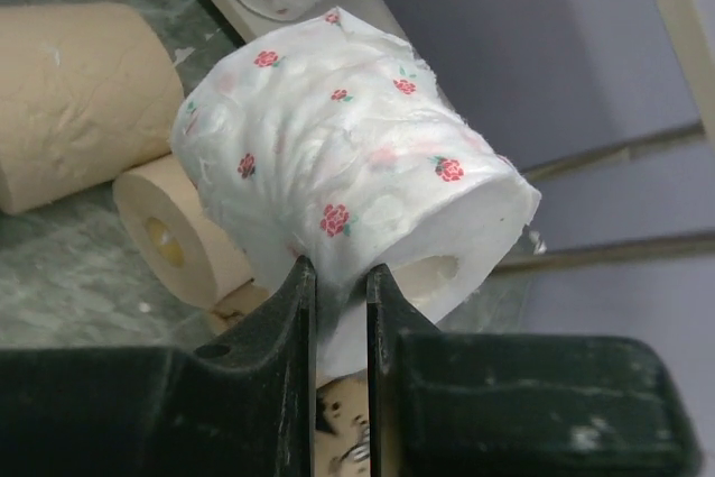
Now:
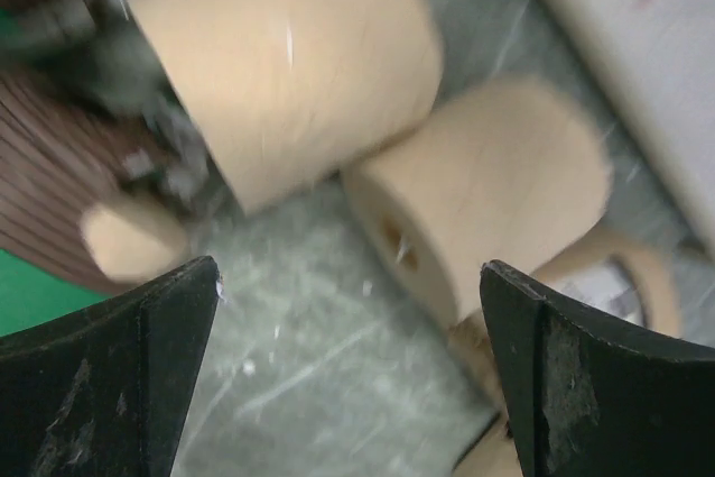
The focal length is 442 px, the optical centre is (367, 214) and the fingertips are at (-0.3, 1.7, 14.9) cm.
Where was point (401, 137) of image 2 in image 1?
[160, 150]
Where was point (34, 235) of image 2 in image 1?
out of view
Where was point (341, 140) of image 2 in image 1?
[105, 138]
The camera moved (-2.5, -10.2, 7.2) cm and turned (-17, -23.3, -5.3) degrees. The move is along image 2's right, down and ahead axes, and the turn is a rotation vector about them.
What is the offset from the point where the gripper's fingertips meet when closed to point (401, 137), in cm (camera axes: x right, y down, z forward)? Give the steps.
Same point in image 1: (160, 150)
Lens distortion: small
Without the rotation = (160, 150) rotated by (17, 23.3, 5.3) degrees = (358, 7)
Disparity in y = 7 - 137 = -130 px
Pixels from centre = 7 - 214 = -207 px
Depth = (focal length * move down - pixels from centre * move ahead) / disparity = (442 * (-10.2) - (-207) * 7.2) / (-130) = (-4508.4 - (-1490.4)) / (-130) = -3018 / (-130) = 23.2 cm
Right of the camera = (x - centre x) * depth / focal length = (401 - 367) * 23.2 / 442 = 1.8 cm
Down from the camera = (y - centre y) * depth / focal length = (137 - 214) * 23.2 / 442 = -4.0 cm
Offset = (right, down, depth) - fingertips = (1.8, -4.0, 23.2) - (-0.3, 1.7, 14.9) = (2.1, -5.7, 8.3) cm
Between the fingers? no
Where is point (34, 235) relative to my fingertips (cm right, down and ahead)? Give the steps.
Same point in image 1: out of view, so can't triangulate
Depth ~ 15.3 cm
Right of the camera ~ -11.7 cm
Down from the camera ~ 0.7 cm
Offset = (right, down, depth) - fingertips = (-11.7, 0.7, 15.3) - (-0.3, 1.7, 14.9) = (-11.4, -1.0, 0.4) cm
Between the fingers? no
